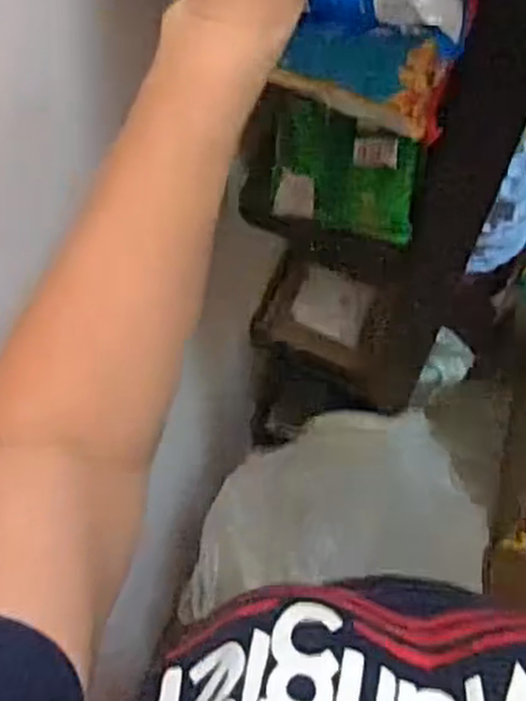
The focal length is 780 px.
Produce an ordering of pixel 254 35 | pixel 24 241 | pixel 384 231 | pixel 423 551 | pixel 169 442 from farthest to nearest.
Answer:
pixel 169 442, pixel 423 551, pixel 384 231, pixel 24 241, pixel 254 35

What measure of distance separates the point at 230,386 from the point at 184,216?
67.0cm

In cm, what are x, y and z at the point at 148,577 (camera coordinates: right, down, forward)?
(-12.5, 25.1, 89.4)

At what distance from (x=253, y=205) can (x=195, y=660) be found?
510 millimetres

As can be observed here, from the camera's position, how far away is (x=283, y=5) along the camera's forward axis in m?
0.292

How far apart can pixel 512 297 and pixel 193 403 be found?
27.49 inches

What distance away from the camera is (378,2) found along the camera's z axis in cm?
32.0

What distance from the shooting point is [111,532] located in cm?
33.4

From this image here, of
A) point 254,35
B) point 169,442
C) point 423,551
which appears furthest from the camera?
point 169,442

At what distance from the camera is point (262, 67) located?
0.303 metres

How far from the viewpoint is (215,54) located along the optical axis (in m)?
0.293

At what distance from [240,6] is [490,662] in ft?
0.859

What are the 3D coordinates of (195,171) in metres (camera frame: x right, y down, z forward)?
(-0.026, -0.070, 0.307)

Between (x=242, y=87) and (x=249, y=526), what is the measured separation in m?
0.597

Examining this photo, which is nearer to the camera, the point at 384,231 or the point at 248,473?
the point at 384,231

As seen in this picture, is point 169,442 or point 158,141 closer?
point 158,141

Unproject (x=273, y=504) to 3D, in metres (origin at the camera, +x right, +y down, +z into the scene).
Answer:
(0.013, 0.161, 0.830)

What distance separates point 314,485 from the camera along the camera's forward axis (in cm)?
83.1

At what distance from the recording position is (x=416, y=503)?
79.0 cm

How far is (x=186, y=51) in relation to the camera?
0.978ft

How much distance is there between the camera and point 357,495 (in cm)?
81.3

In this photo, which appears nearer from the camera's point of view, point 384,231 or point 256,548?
point 384,231

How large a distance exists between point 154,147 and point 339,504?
58.1cm
